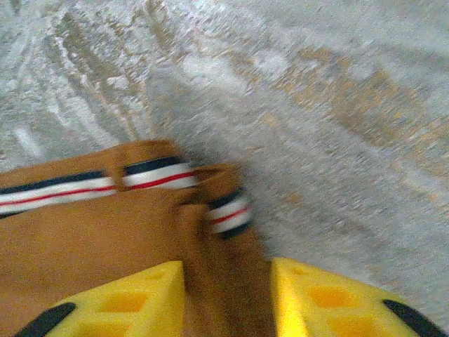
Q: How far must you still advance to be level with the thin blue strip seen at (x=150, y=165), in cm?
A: about 5.1 cm
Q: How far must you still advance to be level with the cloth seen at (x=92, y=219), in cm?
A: about 4.6 cm
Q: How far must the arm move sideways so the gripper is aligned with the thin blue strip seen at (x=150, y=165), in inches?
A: left: 1.5 in
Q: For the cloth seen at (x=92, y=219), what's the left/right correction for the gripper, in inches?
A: left: 2.7 in
